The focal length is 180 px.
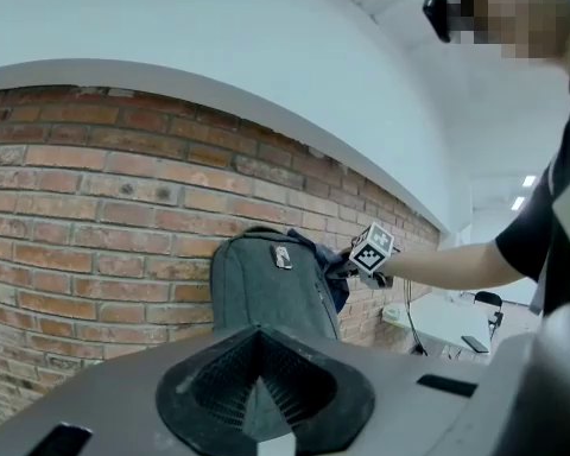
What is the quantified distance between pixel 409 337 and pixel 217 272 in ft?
6.382

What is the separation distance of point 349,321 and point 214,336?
83.8 cm

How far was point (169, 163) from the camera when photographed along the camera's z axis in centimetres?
35.2

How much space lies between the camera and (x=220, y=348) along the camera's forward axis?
0.072 metres

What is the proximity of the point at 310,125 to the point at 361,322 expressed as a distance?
88.5 centimetres

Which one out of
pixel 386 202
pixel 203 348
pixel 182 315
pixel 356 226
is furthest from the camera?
pixel 386 202

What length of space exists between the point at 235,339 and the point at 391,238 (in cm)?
41.1

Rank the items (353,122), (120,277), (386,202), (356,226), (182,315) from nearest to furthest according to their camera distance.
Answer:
(120,277)
(182,315)
(353,122)
(356,226)
(386,202)

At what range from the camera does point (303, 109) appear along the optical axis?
0.394 m

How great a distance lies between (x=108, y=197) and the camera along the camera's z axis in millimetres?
274

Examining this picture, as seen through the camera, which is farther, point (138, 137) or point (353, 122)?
point (353, 122)

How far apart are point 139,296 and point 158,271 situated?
0.077 m

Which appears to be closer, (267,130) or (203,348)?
(203,348)

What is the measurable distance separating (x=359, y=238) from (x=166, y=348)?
0.431m

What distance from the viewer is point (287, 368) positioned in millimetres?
76

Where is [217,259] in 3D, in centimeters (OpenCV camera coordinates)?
(-13.3, 6.3, 33.6)

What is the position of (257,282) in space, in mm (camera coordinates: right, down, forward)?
(-51, 102, 324)

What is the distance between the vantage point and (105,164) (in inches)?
10.45

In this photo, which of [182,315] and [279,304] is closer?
[279,304]

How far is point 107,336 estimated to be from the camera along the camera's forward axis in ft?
0.824

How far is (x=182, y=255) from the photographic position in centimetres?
37.1

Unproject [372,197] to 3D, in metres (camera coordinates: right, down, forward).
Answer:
(0.413, -0.144, 0.826)

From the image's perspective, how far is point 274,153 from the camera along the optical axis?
517mm
